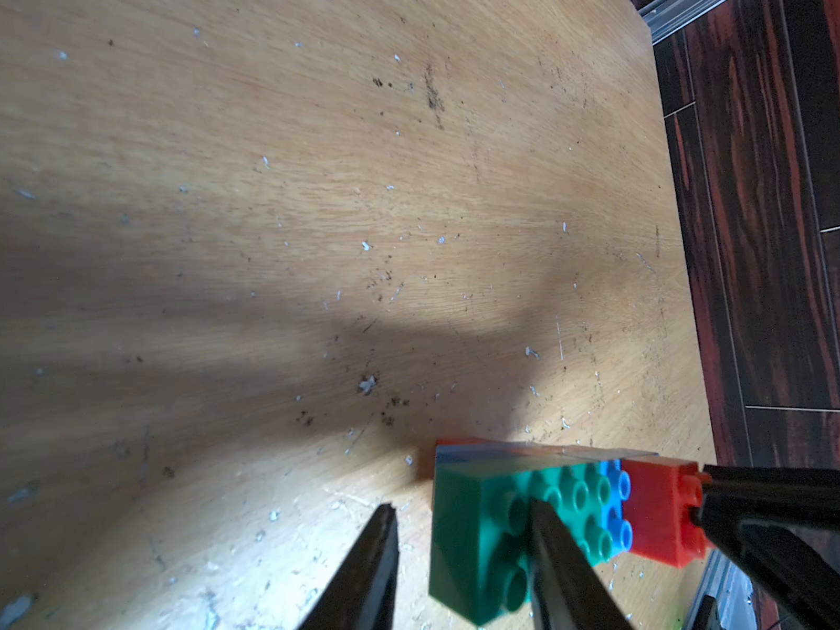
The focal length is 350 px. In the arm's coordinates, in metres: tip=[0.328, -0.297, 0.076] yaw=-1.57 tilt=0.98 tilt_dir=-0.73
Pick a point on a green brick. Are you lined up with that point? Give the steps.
Green brick: at (474, 524)
Where the gripper would land if lowered straight down: (456, 519)
Offset right in the picture ≈ -0.007 m (measured parallel to the ground, though from here the point appears right of the landing spot)
Offset up in the picture ≈ 0.003 m
Picture right, in the arm's axes = (cos(yaw), sin(yaw)) = (cos(-1.57), sin(-1.57)) = (0.001, -1.000)
Picture up, in the arm's axes = (-sin(yaw), cos(yaw)) = (1.000, 0.001)
Move = offset right × picture right + offset up × picture up = -0.007 × (0.001, -1.000) + 0.003 × (1.000, 0.001) = (0.003, 0.007) m
New position = tip + move = (0.328, -0.297) + (0.003, 0.007) = (0.331, -0.290) m
Length of the move = √(0.003² + 0.007²) = 0.008 m
Lined up (within 0.02 m)? 0.008 < 0.02, so yes
